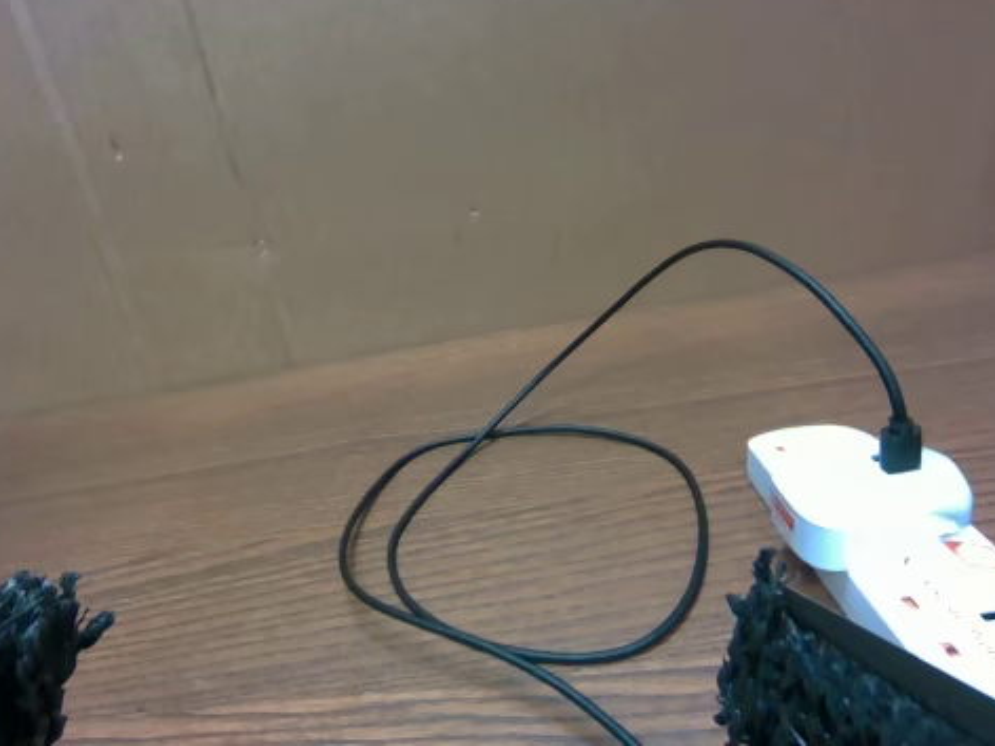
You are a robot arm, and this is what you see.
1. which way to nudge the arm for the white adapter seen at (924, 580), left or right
right
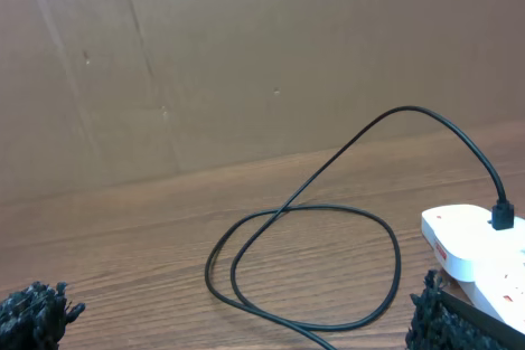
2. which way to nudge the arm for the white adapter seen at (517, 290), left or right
right
